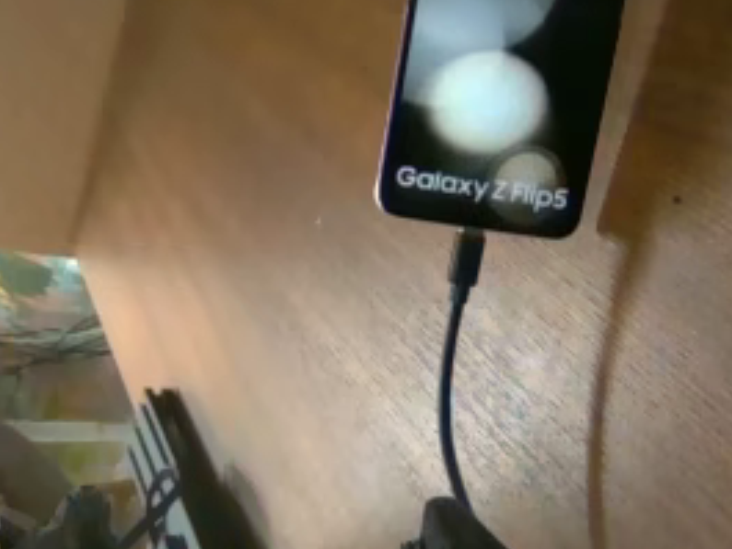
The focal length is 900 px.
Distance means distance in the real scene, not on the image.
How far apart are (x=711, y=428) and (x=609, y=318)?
0.170ft

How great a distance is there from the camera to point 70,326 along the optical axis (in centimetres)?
275.8

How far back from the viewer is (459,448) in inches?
15.05

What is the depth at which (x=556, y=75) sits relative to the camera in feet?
0.99

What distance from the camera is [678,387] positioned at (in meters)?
0.30

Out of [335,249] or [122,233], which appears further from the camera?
[122,233]

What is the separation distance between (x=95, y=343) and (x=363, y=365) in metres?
2.43

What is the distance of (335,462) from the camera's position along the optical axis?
46.0 centimetres

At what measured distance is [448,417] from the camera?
0.38m

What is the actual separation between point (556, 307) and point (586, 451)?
0.170 ft

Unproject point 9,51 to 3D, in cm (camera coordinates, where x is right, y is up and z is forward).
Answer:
(-34.7, 21.7, 82.9)

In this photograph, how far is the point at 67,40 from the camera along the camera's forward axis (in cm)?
85.1

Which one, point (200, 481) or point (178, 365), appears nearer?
point (200, 481)

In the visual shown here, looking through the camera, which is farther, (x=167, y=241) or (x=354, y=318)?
(x=167, y=241)

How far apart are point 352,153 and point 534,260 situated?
0.15 metres

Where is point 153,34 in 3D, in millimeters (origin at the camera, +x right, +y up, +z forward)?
(-193, 217, 784)

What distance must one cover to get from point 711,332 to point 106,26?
73.2 centimetres

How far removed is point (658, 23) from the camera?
312 mm

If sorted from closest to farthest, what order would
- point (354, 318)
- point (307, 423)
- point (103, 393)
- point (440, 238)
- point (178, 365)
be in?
1. point (440, 238)
2. point (354, 318)
3. point (307, 423)
4. point (178, 365)
5. point (103, 393)

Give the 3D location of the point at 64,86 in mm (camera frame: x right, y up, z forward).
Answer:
(-305, 190, 871)

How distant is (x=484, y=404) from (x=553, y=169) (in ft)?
0.35

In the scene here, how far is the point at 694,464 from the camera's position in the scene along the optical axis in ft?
0.95

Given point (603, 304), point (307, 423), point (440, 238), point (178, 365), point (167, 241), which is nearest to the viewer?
point (603, 304)
